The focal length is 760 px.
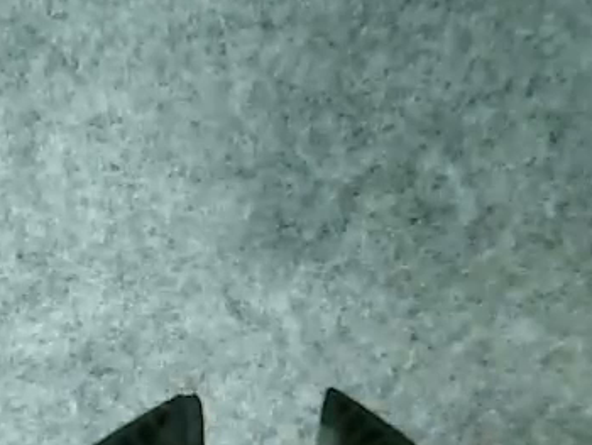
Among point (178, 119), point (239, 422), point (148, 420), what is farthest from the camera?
point (239, 422)

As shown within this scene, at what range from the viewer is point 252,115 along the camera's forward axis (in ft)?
0.466

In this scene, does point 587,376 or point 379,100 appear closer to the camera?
point 379,100

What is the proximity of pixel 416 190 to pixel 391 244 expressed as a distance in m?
0.012

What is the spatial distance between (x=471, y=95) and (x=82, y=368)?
3.68 inches

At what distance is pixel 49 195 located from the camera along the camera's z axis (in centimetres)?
14.3

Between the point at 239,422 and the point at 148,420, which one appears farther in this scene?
the point at 239,422

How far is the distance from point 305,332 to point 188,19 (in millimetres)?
65

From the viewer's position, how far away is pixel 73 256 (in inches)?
5.79

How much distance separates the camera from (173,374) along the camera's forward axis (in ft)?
0.514

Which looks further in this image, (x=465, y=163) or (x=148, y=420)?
(x=465, y=163)

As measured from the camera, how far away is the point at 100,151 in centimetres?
14.1

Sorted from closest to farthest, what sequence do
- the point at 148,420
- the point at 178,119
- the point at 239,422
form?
the point at 148,420 → the point at 178,119 → the point at 239,422

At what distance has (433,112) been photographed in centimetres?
14.5

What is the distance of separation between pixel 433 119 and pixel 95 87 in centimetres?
6.2

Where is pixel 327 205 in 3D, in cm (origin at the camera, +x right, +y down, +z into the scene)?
(0.6, -0.3, 14.8)

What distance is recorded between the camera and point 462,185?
0.491ft

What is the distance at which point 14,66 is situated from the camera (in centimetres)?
13.5

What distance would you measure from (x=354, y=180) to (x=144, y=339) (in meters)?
0.053

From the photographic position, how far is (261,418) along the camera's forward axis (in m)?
0.162

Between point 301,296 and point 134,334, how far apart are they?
1.38 inches

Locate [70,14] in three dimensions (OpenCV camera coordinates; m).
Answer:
(-0.039, -0.036, 0.134)

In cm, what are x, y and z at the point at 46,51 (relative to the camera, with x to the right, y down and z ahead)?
(-4.4, -3.0, 13.5)
